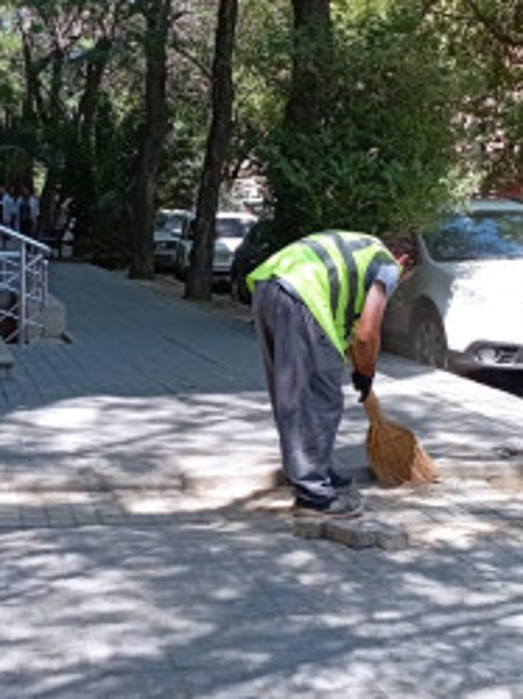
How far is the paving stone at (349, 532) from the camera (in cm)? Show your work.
Endpoints: (322, 534), (375, 534)
Real size ~ 23.6 cm
Size in the image = 375 - 322 = 53 px
Focal length ~ 1290 px
Depth = focal length * real size / size in the image = 1290 * 23.6 / 53 = 574.4 cm
